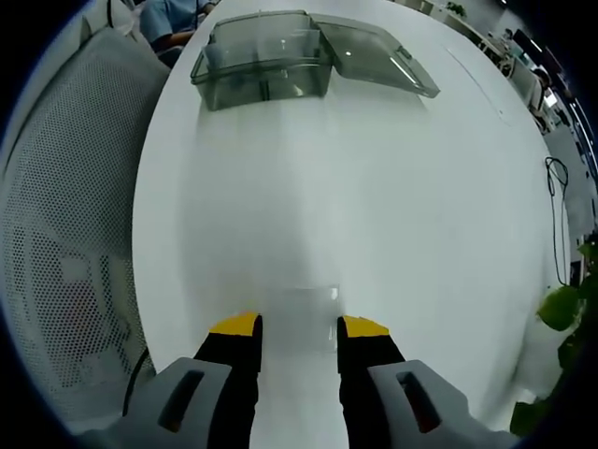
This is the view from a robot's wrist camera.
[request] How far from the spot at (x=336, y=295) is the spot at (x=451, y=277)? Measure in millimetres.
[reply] 104
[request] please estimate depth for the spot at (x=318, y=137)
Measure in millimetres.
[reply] 145
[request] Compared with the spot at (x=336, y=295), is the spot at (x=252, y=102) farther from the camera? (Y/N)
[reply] Y
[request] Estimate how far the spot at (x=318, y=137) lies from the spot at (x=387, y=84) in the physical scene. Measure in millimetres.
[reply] 86
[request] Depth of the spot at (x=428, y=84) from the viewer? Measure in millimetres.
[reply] 131
